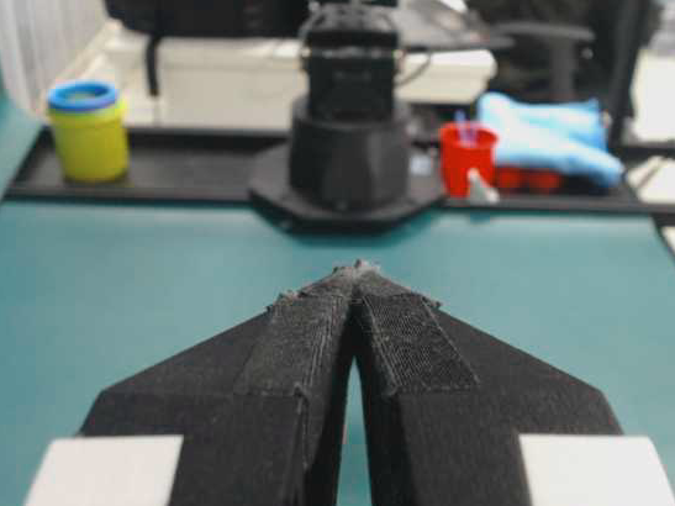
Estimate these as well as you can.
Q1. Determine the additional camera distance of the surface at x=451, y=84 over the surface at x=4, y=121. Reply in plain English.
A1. The depth offset of the surface at x=451, y=84 relative to the surface at x=4, y=121 is 18.7 inches.

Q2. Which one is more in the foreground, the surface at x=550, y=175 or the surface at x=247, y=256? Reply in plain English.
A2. Of the surface at x=550, y=175 and the surface at x=247, y=256, nearest the camera position is the surface at x=247, y=256.

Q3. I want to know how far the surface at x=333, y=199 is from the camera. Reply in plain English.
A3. In this image, the depth of the surface at x=333, y=199 is roughly 30.1 inches.

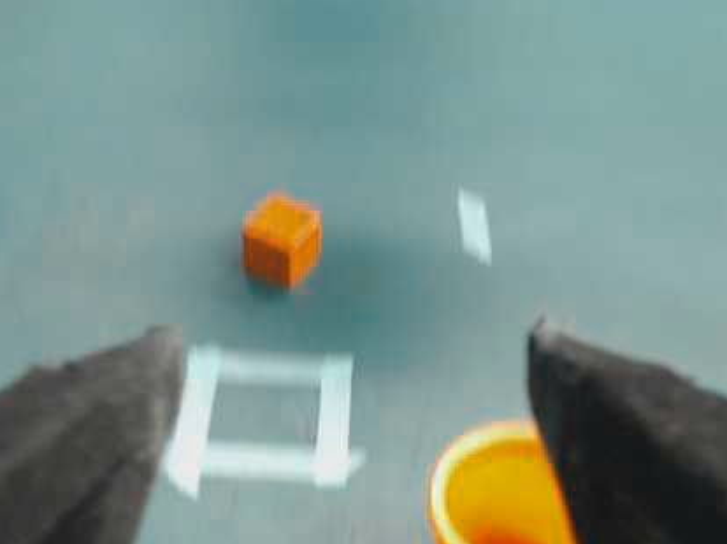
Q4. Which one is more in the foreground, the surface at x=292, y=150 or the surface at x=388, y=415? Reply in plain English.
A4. Of the surface at x=292, y=150 and the surface at x=388, y=415, nearest the camera position is the surface at x=388, y=415.

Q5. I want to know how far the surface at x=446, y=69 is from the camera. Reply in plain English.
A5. In this image, the depth of the surface at x=446, y=69 is roughly 23.7 inches.

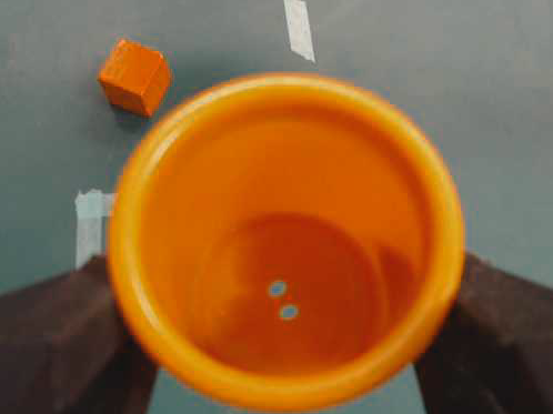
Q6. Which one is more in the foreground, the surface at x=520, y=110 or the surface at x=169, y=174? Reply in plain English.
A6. Of the surface at x=520, y=110 and the surface at x=169, y=174, nearest the camera position is the surface at x=169, y=174.

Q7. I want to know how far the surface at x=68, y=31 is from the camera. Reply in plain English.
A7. In this image, the depth of the surface at x=68, y=31 is roughly 15.0 inches.

